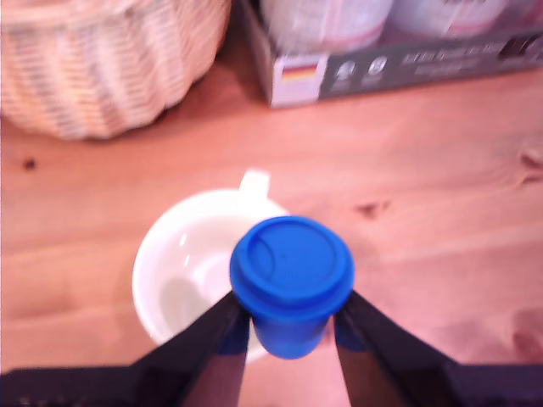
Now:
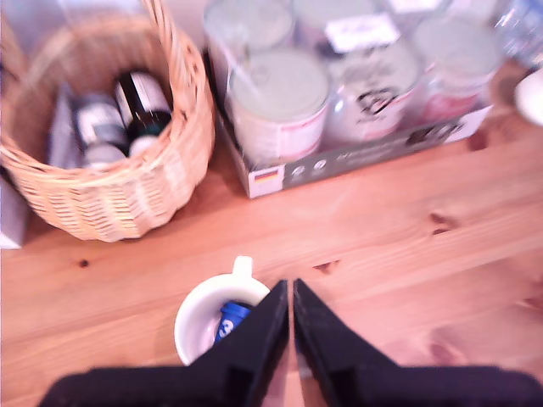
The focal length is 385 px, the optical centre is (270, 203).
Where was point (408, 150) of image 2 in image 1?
[497, 68]
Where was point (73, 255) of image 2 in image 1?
[15, 153]
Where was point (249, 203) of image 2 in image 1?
[270, 113]
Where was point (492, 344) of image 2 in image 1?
out of view
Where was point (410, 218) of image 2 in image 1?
[493, 157]
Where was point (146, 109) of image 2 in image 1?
out of view
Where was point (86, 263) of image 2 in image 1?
[33, 165]
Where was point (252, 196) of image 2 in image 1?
[275, 102]
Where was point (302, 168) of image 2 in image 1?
[352, 66]
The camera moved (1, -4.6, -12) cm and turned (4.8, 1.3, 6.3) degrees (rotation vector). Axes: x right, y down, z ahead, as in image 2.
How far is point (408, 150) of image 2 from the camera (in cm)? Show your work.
Match in image 1: (497, 68)
Lens distortion: small
Without the rotation = (497, 68) rotated by (-4.8, -1.3, -6.3) degrees = (466, 82)
Shift in y = 82 − 150 = -68 px
Pixels from centre = 82 − 203 = -121 px
Depth = (focal length × move down − pixels from centre × move ahead) / shift = (385 × (-4.6) − (-121) × (-12)) / (-68) = (-1771 − 1452) / (-68) = -3223 / (-68) = 47.4 cm
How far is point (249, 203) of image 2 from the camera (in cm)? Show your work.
Match in image 1: (270, 113)
Lens distortion: small
Without the rotation = (270, 113) rotated by (-4.8, -1.3, -6.3) degrees = (253, 147)
Shift in y = 147 − 203 = -56 px
Pixels from centre = 147 − 203 = -56 px
Depth = (focal length × move down − pixels from centre × move ahead) / shift = (385 × (-4.6) − (-56) × (-12)) / (-56) = (-1771 − 672) / (-56) = -2443 / (-56) = 43.6 cm
